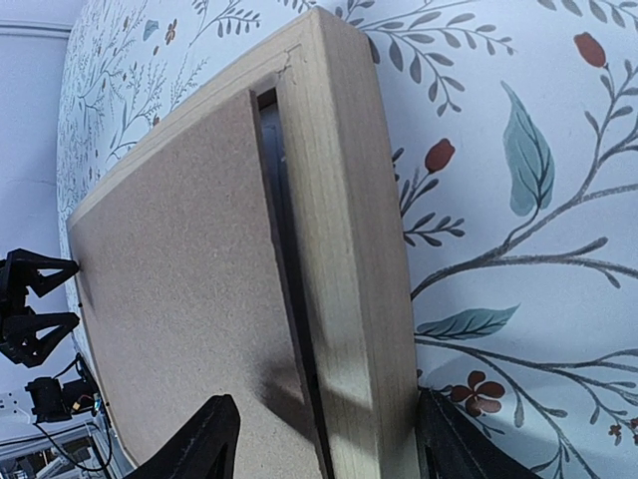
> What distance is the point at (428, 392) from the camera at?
88 millimeters
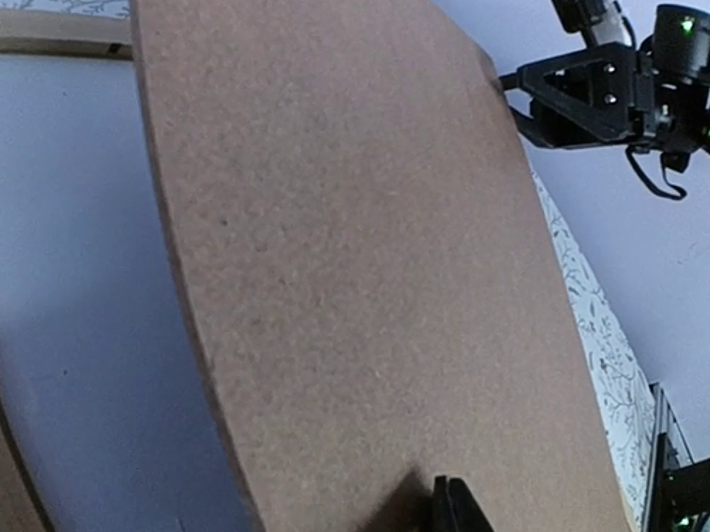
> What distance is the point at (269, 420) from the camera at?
66 millimeters
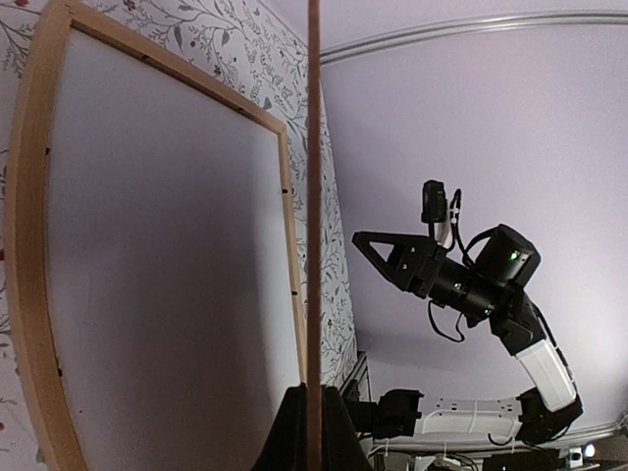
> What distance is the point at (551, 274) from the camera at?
610 millimeters
